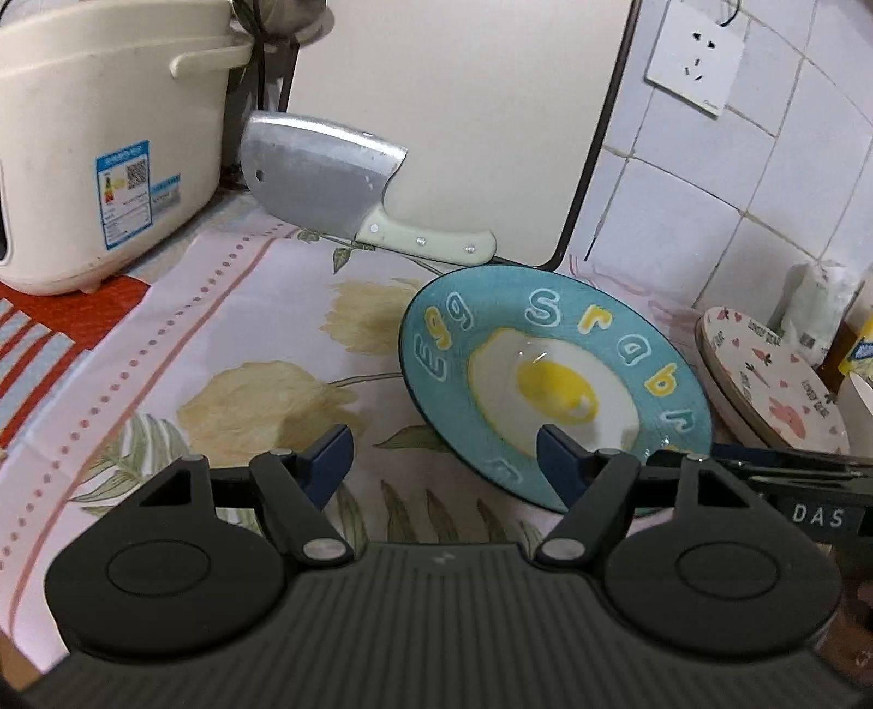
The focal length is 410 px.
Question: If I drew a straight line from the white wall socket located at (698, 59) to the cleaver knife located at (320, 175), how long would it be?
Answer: 0.363m

